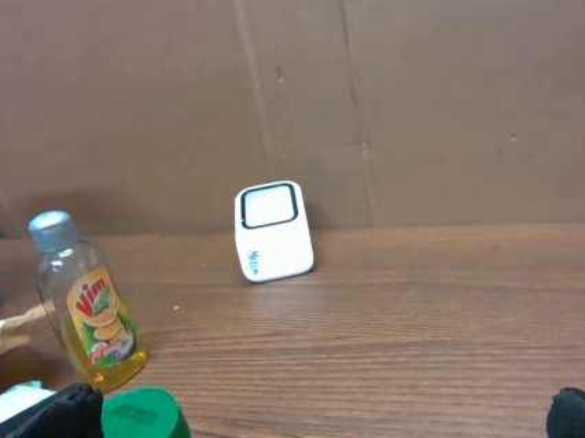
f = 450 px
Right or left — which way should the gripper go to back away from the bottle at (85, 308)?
right
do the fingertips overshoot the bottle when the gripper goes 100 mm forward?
nope
